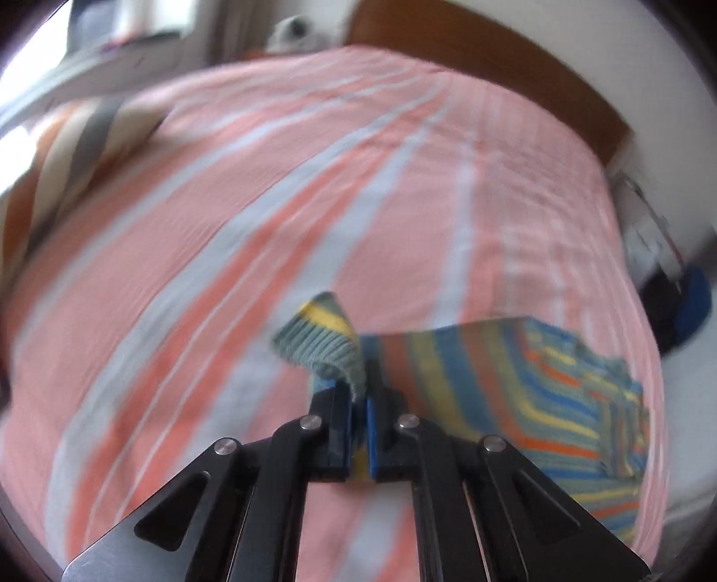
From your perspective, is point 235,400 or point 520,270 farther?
point 520,270

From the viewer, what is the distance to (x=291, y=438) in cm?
6.8

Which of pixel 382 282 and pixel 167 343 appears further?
pixel 382 282

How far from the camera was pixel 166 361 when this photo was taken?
141mm

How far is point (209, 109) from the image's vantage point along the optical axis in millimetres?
321

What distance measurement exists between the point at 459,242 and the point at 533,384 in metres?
0.168

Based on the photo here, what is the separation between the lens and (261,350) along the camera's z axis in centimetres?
16.6

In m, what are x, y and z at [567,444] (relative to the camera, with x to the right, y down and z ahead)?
(0.209, 0.145, 0.185)

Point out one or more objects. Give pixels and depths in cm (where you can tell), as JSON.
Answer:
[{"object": "pink striped bed", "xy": [314, 179], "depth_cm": 27.5}, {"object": "small knitted sweater", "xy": [516, 385], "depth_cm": 20.5}, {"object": "striped pillow", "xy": [81, 148]}]

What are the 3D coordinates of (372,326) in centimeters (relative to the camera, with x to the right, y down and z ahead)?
(1.2, 2.1, 19.9)

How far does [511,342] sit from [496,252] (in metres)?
0.123

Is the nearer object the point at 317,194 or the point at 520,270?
the point at 317,194

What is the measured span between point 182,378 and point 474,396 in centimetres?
20.4

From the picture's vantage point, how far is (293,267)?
0.206 m

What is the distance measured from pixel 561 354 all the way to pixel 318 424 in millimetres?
304

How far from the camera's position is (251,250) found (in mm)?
204

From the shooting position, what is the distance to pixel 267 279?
0.637 feet

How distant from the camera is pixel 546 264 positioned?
13.62 inches
